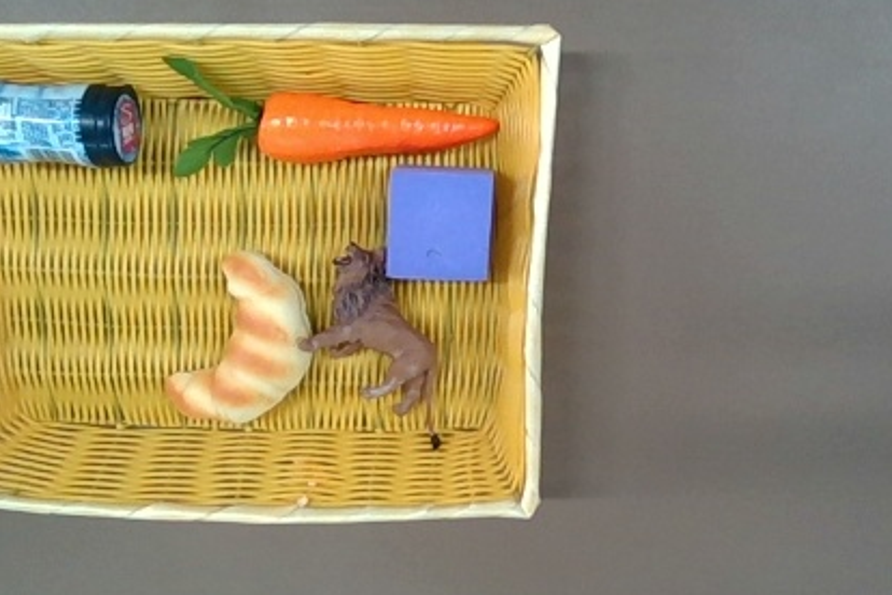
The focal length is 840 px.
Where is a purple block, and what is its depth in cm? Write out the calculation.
Pixel: (442, 225)
Opposite edges: (440, 169), (440, 279)
Apparent size = 279 - 169 = 110 px
Real size: about 6.3 cm
Depth = focal length * real size / apparent size = 840 * 6.3 / 110 = 48.1 cm
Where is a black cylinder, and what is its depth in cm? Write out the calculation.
Pixel: (50, 126)
Opposite edges: (55, 163), (58, 84)
Apparent size = sqrt((58 - 55)^2 + (163 - 84)^2) = 79 px
Real size: about 4.6 cm
Depth = focal length * real size / apparent size = 840 * 4.6 / 79 = 48.9 cm
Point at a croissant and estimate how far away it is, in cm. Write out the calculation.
Pixel: (248, 365)
Opposite edges: (217, 418), (284, 274)
Apparent size = sqrt((284 - 217)^2 + (418 - 274)^2) = 159 px
Real size: about 10.3 cm
Depth = focal length * real size / apparent size = 840 * 10.3 / 159 = 54.4 cm
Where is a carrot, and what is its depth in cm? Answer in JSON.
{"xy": [373, 130], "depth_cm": 50.2}
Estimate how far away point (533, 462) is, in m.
0.51
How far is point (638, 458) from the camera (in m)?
0.58
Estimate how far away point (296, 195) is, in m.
0.54
